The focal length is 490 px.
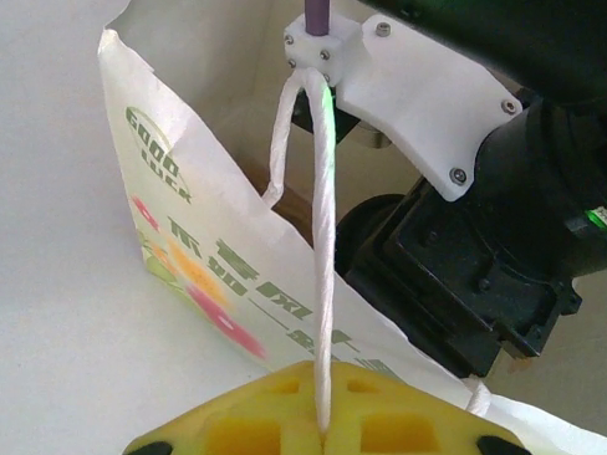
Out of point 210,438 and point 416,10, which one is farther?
point 416,10

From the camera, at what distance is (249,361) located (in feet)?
1.224

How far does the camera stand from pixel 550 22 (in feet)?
0.263

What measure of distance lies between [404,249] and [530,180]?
4.2cm

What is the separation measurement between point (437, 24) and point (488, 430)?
0.230 feet

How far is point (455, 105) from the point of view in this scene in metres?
0.170

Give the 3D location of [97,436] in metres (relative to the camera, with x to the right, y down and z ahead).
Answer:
(-0.137, 0.139, 0.333)

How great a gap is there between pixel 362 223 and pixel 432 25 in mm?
163

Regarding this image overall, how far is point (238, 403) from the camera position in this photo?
0.076m

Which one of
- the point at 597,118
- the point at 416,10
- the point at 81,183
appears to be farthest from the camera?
the point at 81,183

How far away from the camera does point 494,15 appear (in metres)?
0.083

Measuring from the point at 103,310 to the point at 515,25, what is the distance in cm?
34.7

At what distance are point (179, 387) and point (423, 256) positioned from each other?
10.22 inches

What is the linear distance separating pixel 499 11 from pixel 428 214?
3.35 inches

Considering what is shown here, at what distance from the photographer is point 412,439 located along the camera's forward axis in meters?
0.073

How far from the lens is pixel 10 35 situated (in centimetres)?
42.1

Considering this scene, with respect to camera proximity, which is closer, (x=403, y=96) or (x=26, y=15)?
(x=403, y=96)

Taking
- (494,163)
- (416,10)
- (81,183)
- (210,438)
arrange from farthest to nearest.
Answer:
1. (81,183)
2. (494,163)
3. (416,10)
4. (210,438)

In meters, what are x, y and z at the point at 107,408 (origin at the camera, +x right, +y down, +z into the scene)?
(-0.133, 0.123, 0.340)

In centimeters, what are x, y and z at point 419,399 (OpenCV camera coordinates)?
(1.8, 2.6, 7.6)

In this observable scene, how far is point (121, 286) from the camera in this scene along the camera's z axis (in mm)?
370

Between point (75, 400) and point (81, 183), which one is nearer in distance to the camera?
point (75, 400)

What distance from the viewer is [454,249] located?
0.159 m
